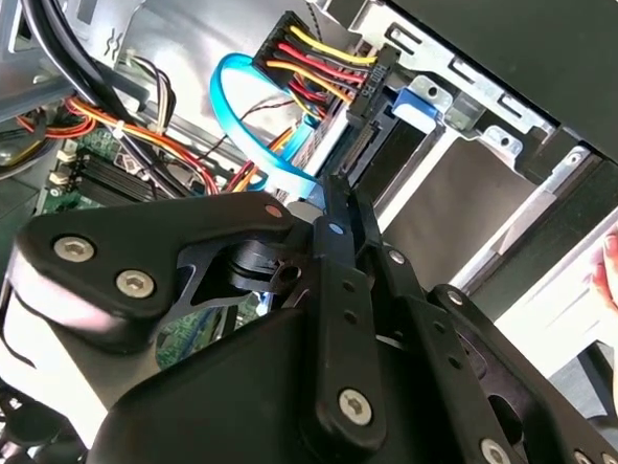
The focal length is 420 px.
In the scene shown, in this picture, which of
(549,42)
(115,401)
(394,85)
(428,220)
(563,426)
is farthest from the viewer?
(428,220)

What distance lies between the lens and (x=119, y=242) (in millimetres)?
77

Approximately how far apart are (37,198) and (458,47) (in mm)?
346

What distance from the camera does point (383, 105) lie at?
0.16m

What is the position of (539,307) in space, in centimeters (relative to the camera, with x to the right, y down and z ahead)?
(22.2, 7.3, 39.6)

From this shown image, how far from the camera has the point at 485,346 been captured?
3.99 inches

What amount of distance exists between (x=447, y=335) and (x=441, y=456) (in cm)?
2.8

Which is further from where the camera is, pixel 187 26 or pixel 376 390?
pixel 187 26

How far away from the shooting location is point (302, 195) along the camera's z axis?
0.16 m

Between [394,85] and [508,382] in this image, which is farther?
[394,85]

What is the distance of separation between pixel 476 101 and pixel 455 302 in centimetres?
8.3

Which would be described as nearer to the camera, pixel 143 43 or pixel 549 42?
pixel 549 42

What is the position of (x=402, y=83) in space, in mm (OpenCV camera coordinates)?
(34, -55, 151)

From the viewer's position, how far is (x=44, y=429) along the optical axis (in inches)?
12.46

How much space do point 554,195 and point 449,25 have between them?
0.257 ft

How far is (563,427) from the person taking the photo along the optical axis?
8.3 cm

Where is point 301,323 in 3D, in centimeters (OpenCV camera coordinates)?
(-0.2, 1.9, 8.6)

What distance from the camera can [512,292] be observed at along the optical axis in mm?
175

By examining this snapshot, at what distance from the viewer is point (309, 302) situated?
9.0cm

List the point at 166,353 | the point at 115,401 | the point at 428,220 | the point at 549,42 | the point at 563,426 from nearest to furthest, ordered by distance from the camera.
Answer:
1. the point at 115,401
2. the point at 563,426
3. the point at 549,42
4. the point at 428,220
5. the point at 166,353

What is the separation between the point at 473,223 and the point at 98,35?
0.759 ft

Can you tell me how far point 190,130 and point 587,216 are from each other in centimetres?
26.7

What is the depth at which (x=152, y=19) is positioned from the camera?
28.2 cm
